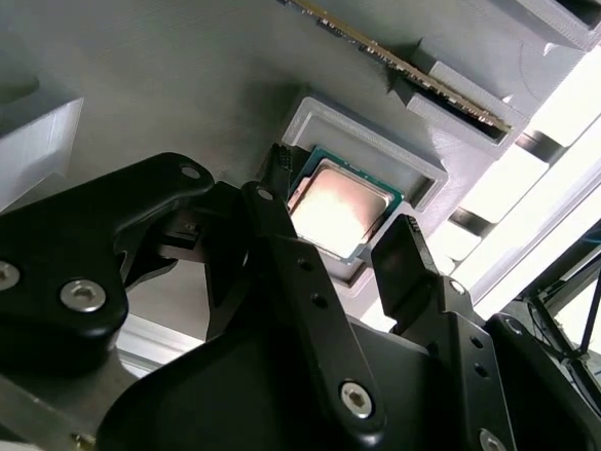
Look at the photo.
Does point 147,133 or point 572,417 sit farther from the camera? Point 147,133.
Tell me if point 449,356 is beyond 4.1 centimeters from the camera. Yes.
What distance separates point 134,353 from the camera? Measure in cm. ~22.5 centimeters.
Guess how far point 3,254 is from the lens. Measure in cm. ~6.7 centimeters.
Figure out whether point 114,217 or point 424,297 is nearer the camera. Point 114,217.
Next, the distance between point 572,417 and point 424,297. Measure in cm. ~4.5 centimeters.
